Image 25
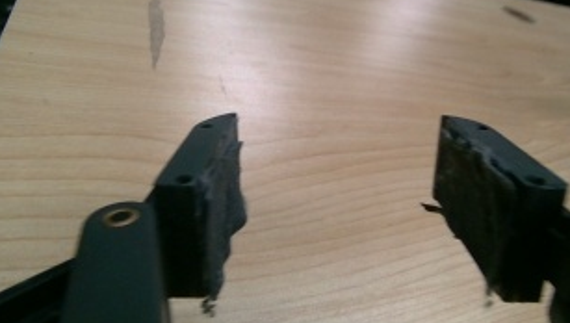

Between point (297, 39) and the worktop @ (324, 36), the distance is three centimetres.
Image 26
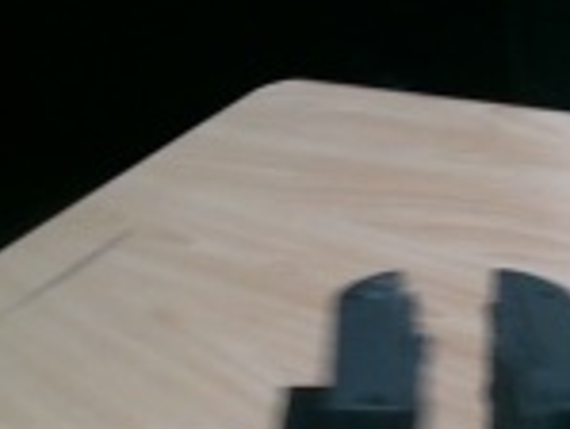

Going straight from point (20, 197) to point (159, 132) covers twenty-one centimetres.
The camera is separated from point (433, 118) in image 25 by twenty-six centimetres.
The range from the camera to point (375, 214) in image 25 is eighteen centimetres.
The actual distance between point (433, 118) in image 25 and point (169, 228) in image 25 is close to twenty-two centimetres.
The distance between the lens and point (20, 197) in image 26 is one hundred two centimetres.
